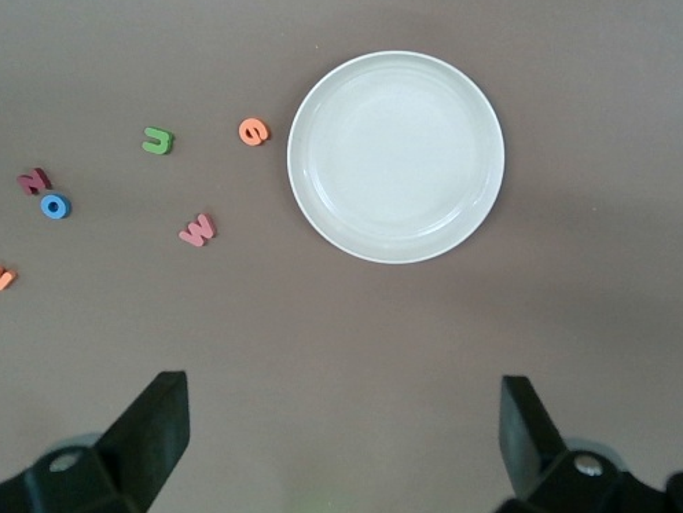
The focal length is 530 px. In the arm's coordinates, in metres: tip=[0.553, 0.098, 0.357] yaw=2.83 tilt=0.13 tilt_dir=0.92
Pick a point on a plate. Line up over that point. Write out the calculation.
Plate: pixel (397, 160)
Where the gripper would land: (384, 169)
Gap right in the image ≈ 0.013 m
Gap up in the image ≈ 0.009 m
Image right, in the arm's axes = (cos(yaw), sin(yaw)) = (cos(2.83), sin(2.83)) = (-0.952, 0.307)
Image up, in the arm's axes = (-sin(yaw), cos(yaw)) = (-0.307, -0.952)
Move = gap right × image right + gap up × image up = 0.013 × (-0.952, 0.307) + 0.009 × (-0.307, -0.952) = (-0.015, -0.005) m
New position = tip + move = (0.553, 0.098) + (-0.015, -0.005) = (0.538, 0.093) m
Distance to move = √((-0.015)² + (-0.005)²) = 0.016 m
Already lined up (within 0.02 m)? 0.016 < 0.02, so yes
